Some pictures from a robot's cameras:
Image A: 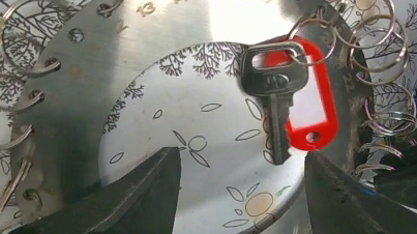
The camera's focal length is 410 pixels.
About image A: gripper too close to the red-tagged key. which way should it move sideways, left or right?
Left.

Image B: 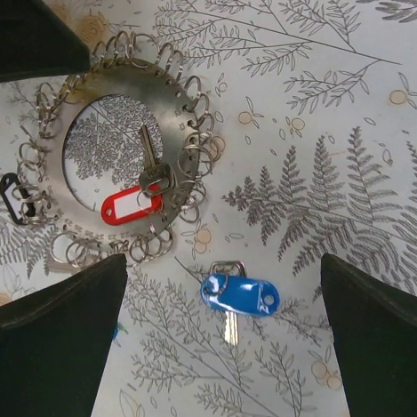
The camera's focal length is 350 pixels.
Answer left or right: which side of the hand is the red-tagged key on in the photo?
Left.

